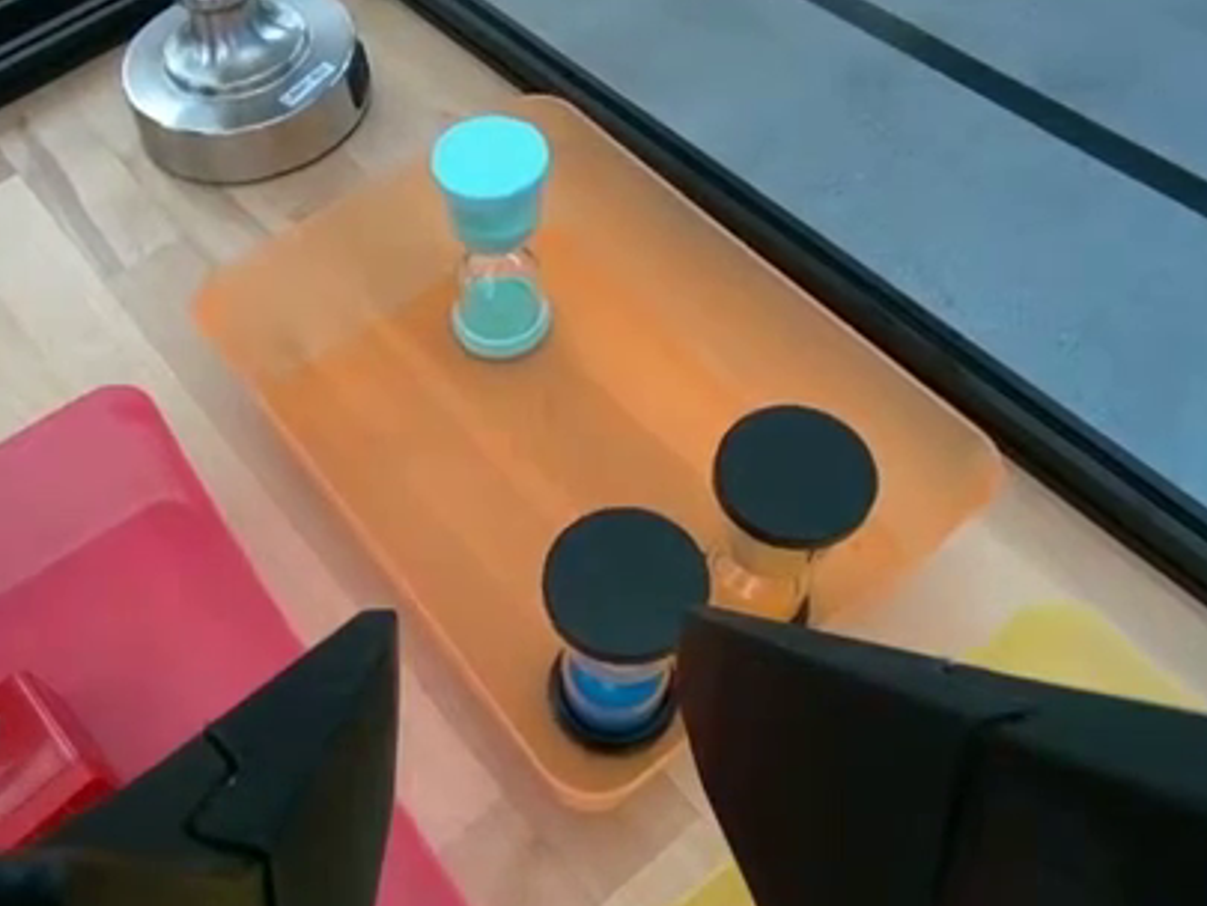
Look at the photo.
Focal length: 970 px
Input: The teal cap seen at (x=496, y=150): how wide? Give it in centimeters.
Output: 3.8
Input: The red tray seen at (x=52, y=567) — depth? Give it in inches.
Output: 15.9
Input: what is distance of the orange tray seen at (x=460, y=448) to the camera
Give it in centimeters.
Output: 41.5
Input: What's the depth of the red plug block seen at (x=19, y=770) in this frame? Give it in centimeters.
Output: 32.8
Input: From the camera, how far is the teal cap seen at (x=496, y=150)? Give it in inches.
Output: 14.3
